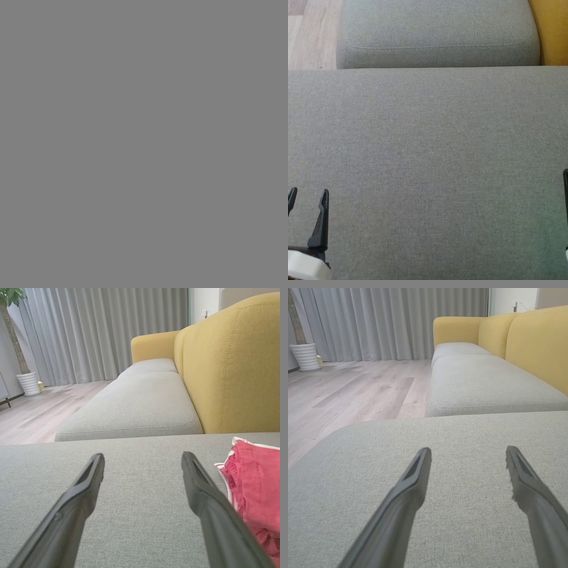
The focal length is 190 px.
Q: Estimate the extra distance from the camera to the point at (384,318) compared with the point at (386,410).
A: The gap is 1.95 metres.
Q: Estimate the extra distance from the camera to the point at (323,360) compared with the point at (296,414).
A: The gap is 2.27 metres.
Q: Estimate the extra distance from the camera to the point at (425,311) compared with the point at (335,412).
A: The gap is 1.79 metres.
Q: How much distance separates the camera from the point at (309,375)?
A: Maybe 2.90 metres.
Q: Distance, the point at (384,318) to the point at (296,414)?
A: I get 2.59 metres.
